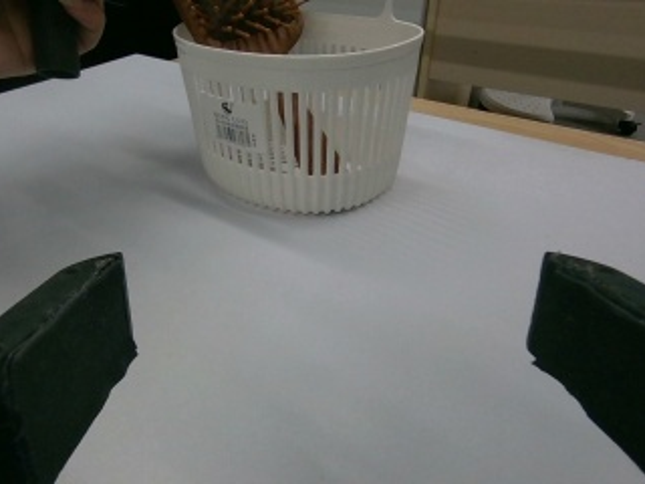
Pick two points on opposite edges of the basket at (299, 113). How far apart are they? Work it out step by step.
Physical size ~ 13.7 cm
Opposite edges: (194, 124), (407, 104)
Size in pixels = sqrt((407 - 194)**2 + (124 - 104)**2) = 214 px
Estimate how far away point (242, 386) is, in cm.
18.7
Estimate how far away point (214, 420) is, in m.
0.17
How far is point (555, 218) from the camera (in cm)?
27.8
